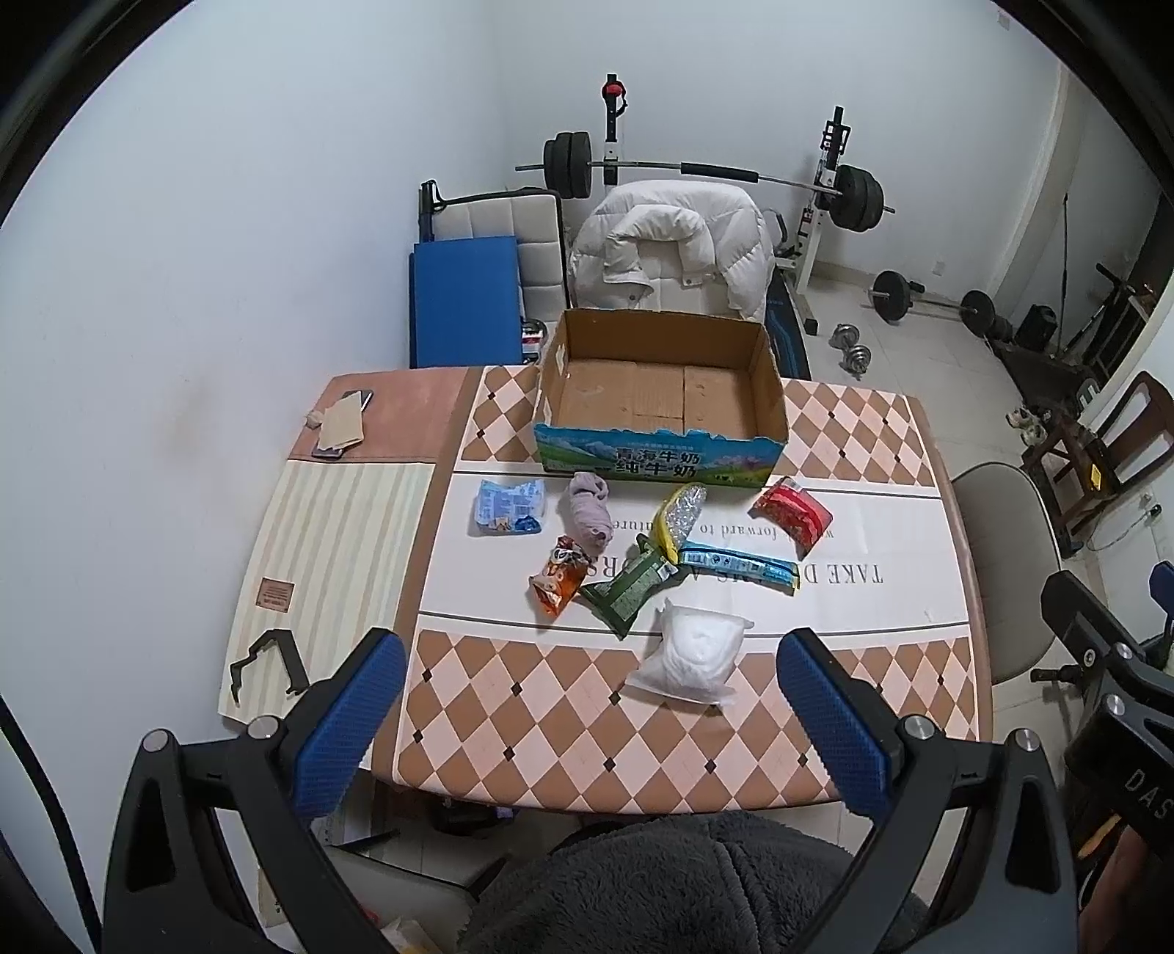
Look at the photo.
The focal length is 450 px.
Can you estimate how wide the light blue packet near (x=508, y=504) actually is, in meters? Around 0.069 meters, I'd say.
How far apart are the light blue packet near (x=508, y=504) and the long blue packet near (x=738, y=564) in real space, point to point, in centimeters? About 32.7 centimeters apart.
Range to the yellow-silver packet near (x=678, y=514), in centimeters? Close to 59.9 centimeters.
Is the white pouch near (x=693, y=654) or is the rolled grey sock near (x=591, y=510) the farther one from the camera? That's the rolled grey sock.
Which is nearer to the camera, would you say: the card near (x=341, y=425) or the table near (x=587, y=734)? The table is nearer.
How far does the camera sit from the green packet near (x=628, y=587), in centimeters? Around 55.7 centimeters.
